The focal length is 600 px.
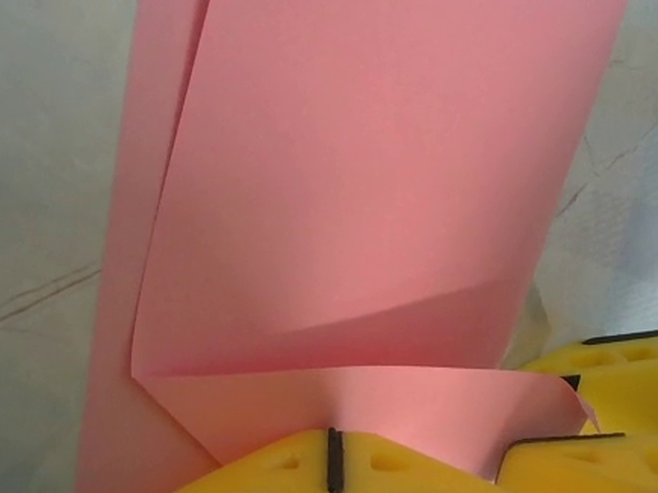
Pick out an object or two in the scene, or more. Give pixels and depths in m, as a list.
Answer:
- paper (371, 118): 0.083 m

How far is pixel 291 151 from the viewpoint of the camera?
0.247 feet

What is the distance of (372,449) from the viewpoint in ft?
0.272

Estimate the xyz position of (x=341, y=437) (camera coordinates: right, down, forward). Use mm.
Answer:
(2, 28, 86)

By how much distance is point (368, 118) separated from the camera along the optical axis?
83 millimetres

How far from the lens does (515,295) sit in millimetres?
134

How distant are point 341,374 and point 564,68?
0.075 m

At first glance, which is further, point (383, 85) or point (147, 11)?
point (383, 85)

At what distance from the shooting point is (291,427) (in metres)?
0.089

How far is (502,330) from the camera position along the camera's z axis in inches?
5.33

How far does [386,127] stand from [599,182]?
0.085 meters

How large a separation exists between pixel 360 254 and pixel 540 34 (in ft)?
0.176

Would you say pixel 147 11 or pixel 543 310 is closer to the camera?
pixel 147 11

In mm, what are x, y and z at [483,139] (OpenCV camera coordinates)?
(27, -19, 105)

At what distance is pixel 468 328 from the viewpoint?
12.2 cm

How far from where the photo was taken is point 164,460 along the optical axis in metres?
0.079

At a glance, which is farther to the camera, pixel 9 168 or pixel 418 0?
pixel 418 0

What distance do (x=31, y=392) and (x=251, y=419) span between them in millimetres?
32
